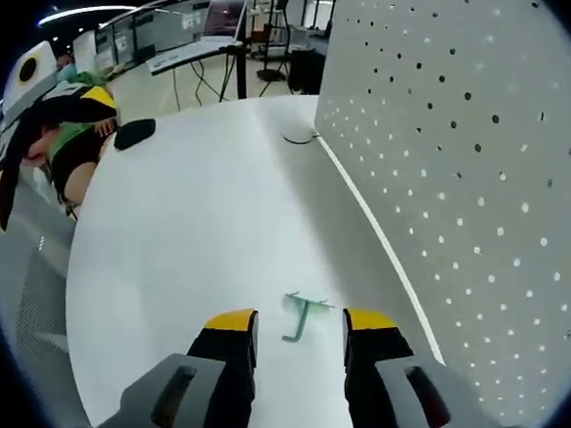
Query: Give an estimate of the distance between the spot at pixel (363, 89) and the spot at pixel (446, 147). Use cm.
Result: 11.8
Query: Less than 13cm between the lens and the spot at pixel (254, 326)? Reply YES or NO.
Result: YES
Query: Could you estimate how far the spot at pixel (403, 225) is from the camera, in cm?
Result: 18.0
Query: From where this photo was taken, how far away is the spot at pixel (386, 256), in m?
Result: 0.208
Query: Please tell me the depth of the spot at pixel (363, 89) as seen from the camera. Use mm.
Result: 185
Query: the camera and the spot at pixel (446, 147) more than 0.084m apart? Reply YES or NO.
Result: YES
